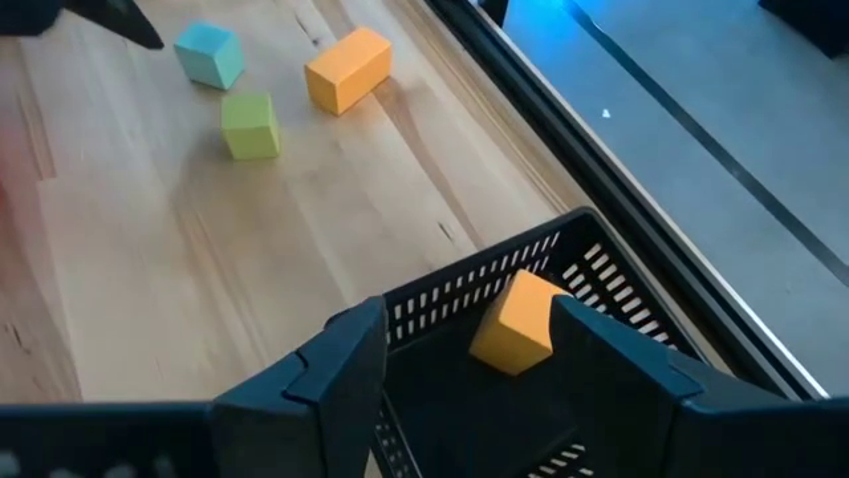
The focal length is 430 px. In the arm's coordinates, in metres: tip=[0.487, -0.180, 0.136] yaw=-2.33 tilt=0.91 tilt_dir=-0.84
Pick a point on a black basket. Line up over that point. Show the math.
Black basket: pixel (491, 282)
Spot straight below the gripper: (426, 412)
Offset right in the picture ≈ 0.033 m
Offset up in the picture ≈ 0.063 m
Picture right, in the arm's axes = (cos(yaw), sin(yaw)) = (cos(-2.33), sin(-2.33)) = (-0.688, -0.725)
Picture up, in the arm's axes = (-sin(yaw), cos(yaw)) = (0.725, -0.688)
Move = offset right × picture right + offset up × picture up = 0.033 × (-0.688, -0.725) + 0.063 × (0.725, -0.688) = (0.023, -0.067) m
Goal = tip + move = (0.487, -0.180) + (0.023, -0.067) = (0.510, -0.247) m
Length of the move = √(0.023² + (-0.067)²) = 0.071 m
Lined up already (within 0.02 m)? 0.071 ≥ 0.02, so no
